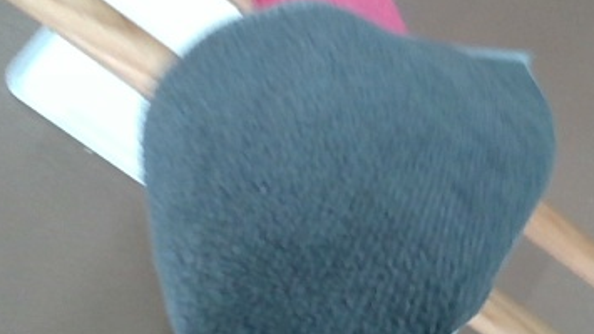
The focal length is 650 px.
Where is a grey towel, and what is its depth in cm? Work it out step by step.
Position in the image: (348, 172)
Opposite edges: (150, 111), (450, 332)
Span in pixels = √((450 - 150)² + (332 - 111)²) = 373 px
Physical span ≈ 6.8 cm
Distance = focal length · physical span / span in pixels = 650 · 6.8 / 373 = 11.8 cm
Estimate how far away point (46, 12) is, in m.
0.162
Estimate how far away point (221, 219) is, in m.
0.110
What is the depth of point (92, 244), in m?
0.286
